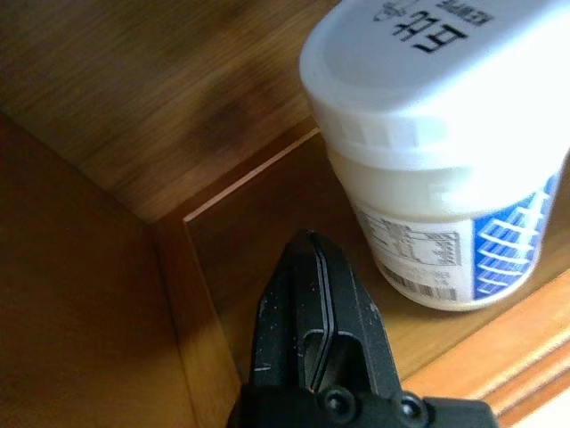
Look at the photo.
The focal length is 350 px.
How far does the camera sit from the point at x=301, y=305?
~2.9 inches
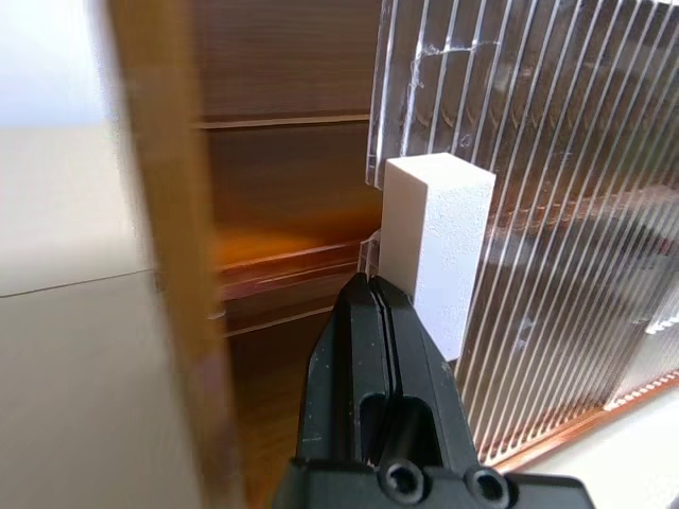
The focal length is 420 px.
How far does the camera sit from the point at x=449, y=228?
~3.6 inches
